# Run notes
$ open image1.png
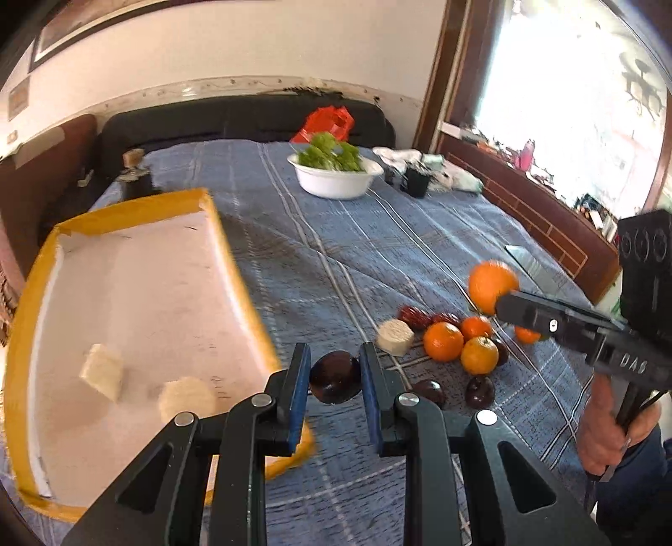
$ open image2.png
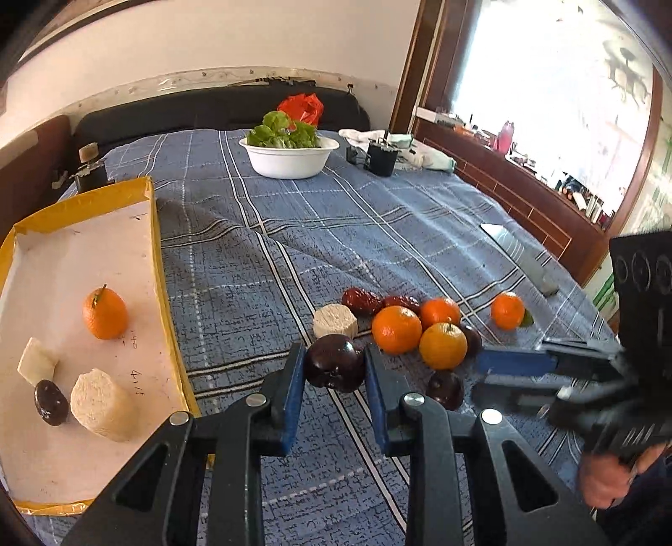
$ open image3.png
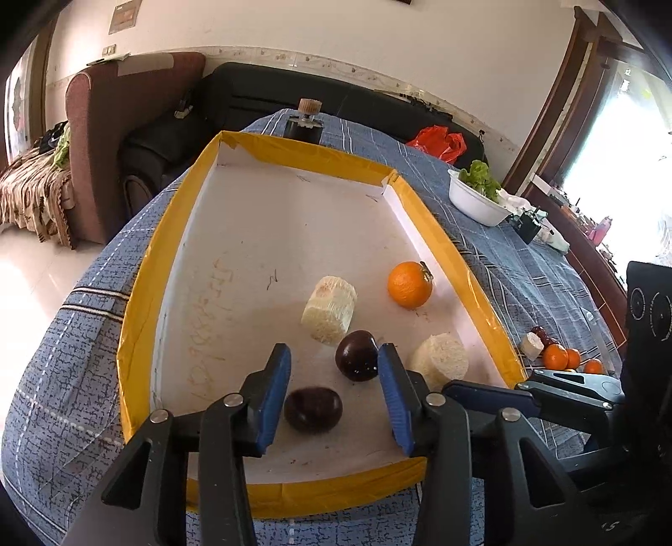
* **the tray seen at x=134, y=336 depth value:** 9 centimetres
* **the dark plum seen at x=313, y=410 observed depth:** 11 centimetres
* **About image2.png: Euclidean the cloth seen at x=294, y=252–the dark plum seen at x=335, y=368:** 14 centimetres
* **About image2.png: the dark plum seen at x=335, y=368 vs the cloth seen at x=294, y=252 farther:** the cloth
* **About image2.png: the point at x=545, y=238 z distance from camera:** 75 centimetres
